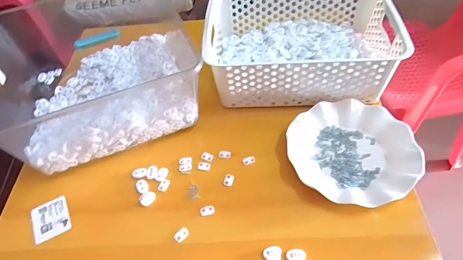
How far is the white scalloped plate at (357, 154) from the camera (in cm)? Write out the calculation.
Edge pixels: (286, 153), (424, 153)
True size ~ 20.6 cm
Size in the image = 424 - 286 = 138 px
Focal length ~ 330 px
Depth = focal length * true size / size in the image = 330 * 20.6 / 138 = 49.3 cm
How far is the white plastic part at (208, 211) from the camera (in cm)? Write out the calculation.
Edge pixels: (199, 210), (215, 210)
True size ~ 2.2 cm
Size in the image = 215 - 199 = 16 px
Depth = focal length * true size / size in the image = 330 * 2.2 / 16 = 45.4 cm
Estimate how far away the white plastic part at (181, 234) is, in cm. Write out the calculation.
Edge pixels: (175, 241), (187, 228)
True size ~ 2.3 cm
Size in the image = sqrt((187 - 175)**2 + (241 - 228)**2) = 18 px
Depth = focal length * true size / size in the image = 330 * 2.3 / 18 = 42.2 cm
